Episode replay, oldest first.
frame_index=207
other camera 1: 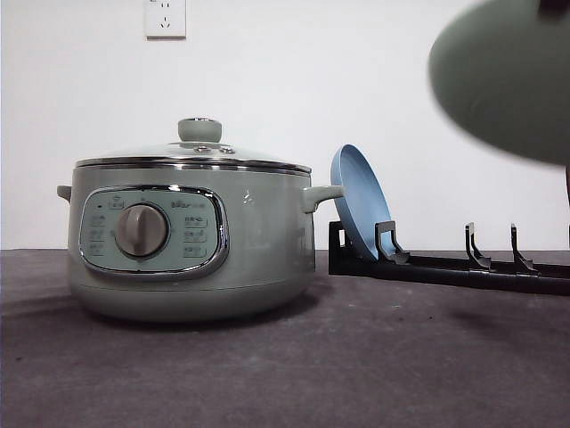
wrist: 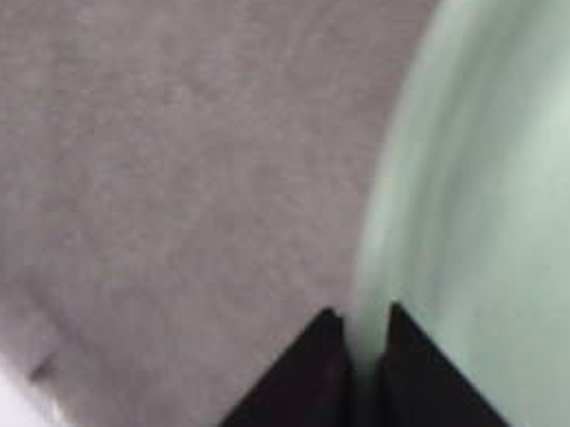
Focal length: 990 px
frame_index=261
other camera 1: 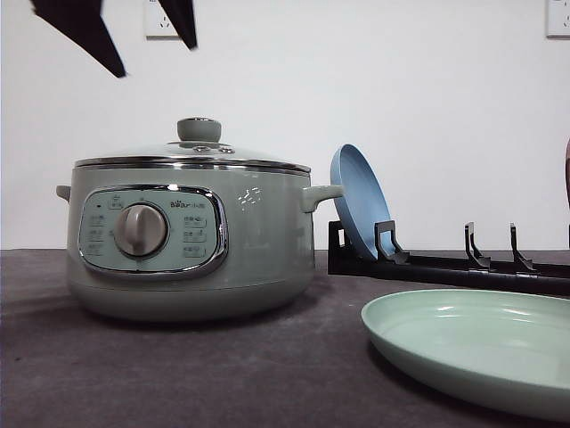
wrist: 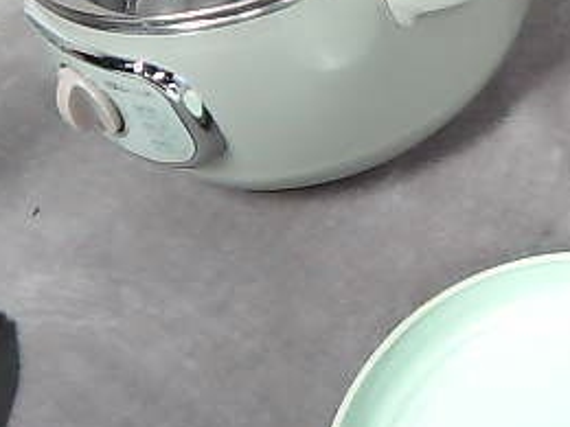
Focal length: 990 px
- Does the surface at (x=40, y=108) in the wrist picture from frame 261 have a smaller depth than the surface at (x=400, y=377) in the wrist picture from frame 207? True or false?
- false
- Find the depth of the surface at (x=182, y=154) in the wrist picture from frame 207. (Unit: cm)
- 31.1 centimetres
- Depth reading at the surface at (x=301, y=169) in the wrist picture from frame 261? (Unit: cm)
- 45.9 centimetres
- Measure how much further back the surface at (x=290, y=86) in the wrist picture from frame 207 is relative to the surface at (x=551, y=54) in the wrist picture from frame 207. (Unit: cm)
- 17.3 centimetres
